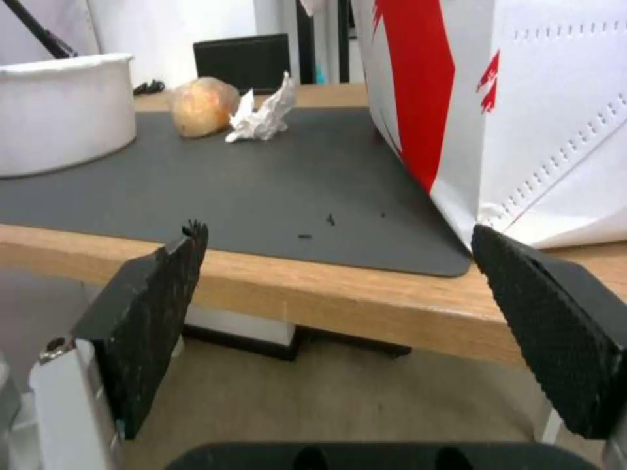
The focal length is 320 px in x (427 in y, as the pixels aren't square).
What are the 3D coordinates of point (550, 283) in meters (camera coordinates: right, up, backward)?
(0.063, -0.010, -0.083)

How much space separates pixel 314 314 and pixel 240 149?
255 millimetres

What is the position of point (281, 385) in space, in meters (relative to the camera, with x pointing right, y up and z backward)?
(-0.111, -0.390, -1.097)

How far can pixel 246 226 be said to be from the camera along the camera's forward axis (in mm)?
251

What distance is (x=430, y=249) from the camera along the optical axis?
0.683ft

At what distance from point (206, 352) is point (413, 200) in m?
1.128

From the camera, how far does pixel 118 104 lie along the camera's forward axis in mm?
422

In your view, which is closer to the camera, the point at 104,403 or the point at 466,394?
the point at 104,403

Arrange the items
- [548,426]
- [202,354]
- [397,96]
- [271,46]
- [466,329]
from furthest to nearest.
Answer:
1. [202,354]
2. [548,426]
3. [271,46]
4. [397,96]
5. [466,329]

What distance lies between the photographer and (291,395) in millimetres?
1067

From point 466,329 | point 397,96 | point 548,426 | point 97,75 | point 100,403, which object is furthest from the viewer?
point 548,426

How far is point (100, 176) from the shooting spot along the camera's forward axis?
0.354m

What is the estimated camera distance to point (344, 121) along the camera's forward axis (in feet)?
1.528

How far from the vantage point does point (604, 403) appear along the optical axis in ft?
0.224

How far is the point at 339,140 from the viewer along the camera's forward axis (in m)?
0.403

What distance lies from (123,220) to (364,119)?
0.335m

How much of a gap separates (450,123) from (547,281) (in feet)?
0.388

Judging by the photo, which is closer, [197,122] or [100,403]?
[100,403]

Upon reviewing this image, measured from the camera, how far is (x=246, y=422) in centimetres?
101.0

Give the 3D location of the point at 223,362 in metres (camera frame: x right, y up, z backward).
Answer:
(-0.335, -0.354, -1.174)

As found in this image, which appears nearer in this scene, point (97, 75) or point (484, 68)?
point (484, 68)

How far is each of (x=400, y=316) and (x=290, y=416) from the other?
37.15 inches

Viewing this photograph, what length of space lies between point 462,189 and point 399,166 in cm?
13.8
